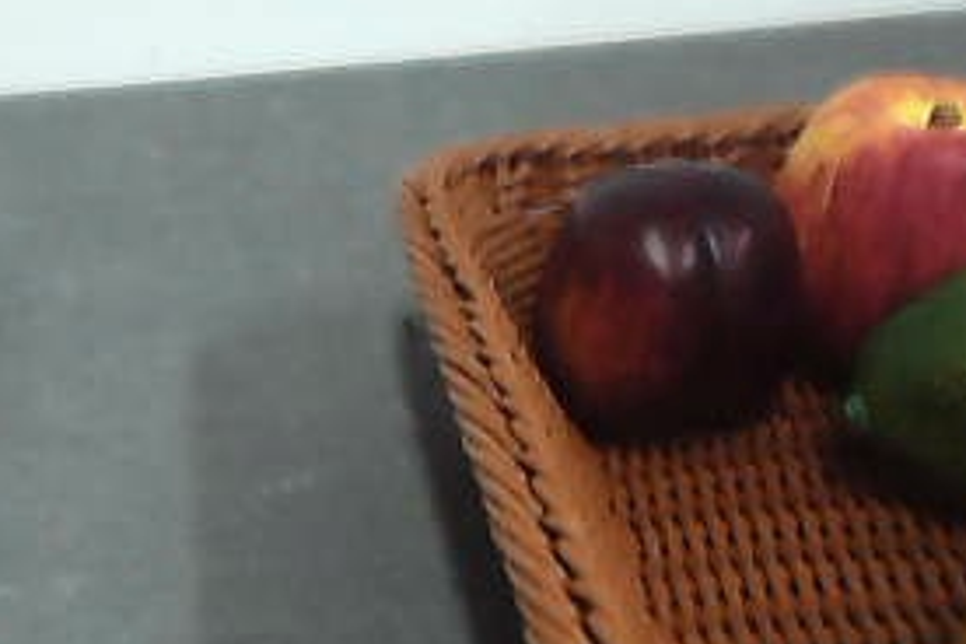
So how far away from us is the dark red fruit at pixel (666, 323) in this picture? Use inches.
14.0 in

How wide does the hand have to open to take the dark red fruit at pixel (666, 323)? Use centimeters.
5.9 cm

